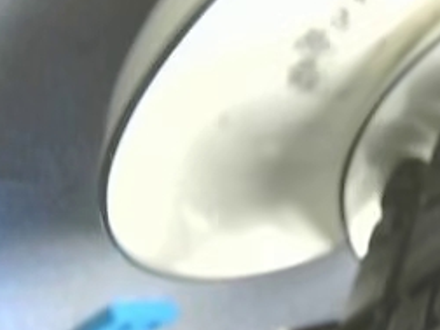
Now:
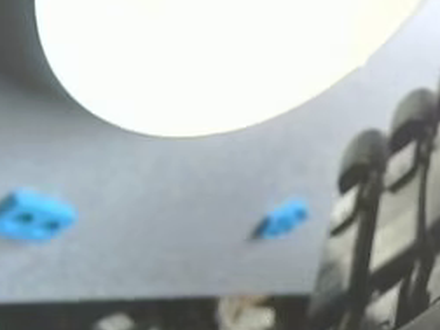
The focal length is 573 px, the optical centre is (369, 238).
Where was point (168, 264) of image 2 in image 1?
[272, 317]
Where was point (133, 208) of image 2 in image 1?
[238, 288]
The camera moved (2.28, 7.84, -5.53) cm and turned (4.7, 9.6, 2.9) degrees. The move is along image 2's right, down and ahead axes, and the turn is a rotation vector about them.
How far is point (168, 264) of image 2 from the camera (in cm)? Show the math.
In image 1: (272, 317)
Lens distortion: small
Without the rotation = (272, 317) rotated by (-4.7, -9.6, -2.9) degrees = (173, 378)
Parallax in y = 378 - 264 = 114 px
Pixels from centre = 378 - 238 = 140 px
Depth = (focal length * move down - pixels from centre * move ahead) / parallax = (573 * 7.84 - 140 * (-5.53)) / 114 = (4492.32 - (-774.2)) / 114 = 5266.52 / 114 = 46.2 cm
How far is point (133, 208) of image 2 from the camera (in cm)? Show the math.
In image 1: (238, 288)
Lens distortion: small
Without the rotation = (238, 288) rotated by (-4.7, -9.6, -2.9) degrees = (134, 350)
Parallax in y = 350 - 208 = 142 px
Pixels from centre = 350 - 238 = 112 px
Depth = (focal length * move down - pixels from centre * move ahead) / parallax = (573 * 7.84 - 112 * (-5.53)) / 142 = (4492.32 - (-619.36)) / 142 = 5111.68 / 142 = 36.0 cm
